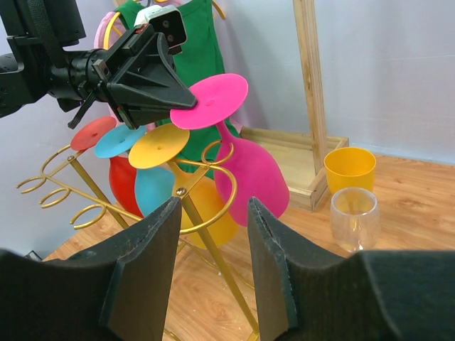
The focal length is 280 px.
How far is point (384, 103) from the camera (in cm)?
65.5
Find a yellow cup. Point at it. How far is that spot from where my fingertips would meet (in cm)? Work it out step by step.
Where the fingertips would meet: pixel (213, 205), depth ≈ 14.9 cm
Yellow cup: pixel (350, 169), depth ≈ 51.2 cm
Ahead = object depth - fingertip depth = 51.2 - 14.9 = 36.3 cm
Right of the fingertips ≈ 23.8 cm
Down from the fingertips ≈ -1.8 cm
Distance = √(ahead² + right² + down²) = √(36.3² + 23.8² + (-1.8)²) = 43.4 cm
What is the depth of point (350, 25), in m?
0.603
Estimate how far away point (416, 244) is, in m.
0.491
